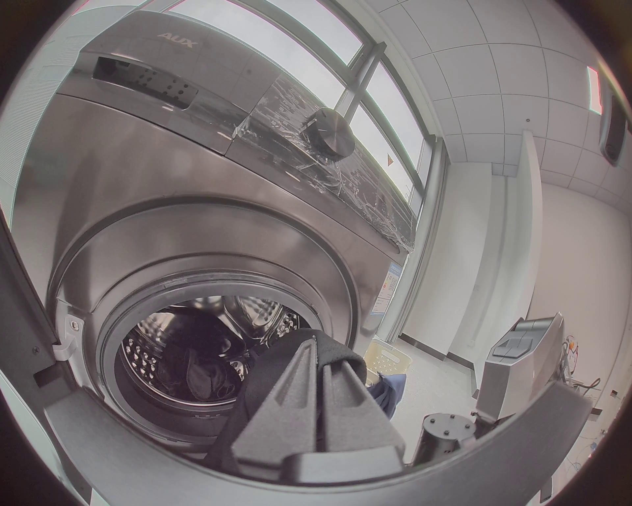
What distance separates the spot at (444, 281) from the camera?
1883 millimeters
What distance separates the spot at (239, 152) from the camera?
122 millimeters
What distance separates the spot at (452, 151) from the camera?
1934 millimeters
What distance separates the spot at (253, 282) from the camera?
164 millimeters
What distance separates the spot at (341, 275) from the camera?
245 millimeters
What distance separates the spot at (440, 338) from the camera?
1737 millimeters
